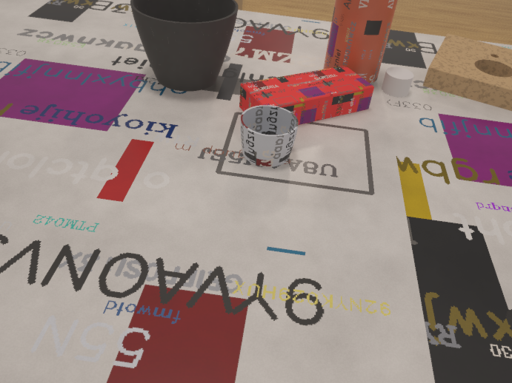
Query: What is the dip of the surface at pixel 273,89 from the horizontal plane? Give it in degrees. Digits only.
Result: 0
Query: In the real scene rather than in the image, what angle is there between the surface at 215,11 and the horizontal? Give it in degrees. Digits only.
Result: 79
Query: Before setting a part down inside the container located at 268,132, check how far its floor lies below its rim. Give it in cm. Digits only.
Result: 3
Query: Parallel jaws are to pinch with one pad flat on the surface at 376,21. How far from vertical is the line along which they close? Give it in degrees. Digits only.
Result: 90
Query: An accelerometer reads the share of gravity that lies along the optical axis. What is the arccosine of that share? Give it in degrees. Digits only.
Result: 50
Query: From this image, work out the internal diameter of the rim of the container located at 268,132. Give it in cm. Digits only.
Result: 4
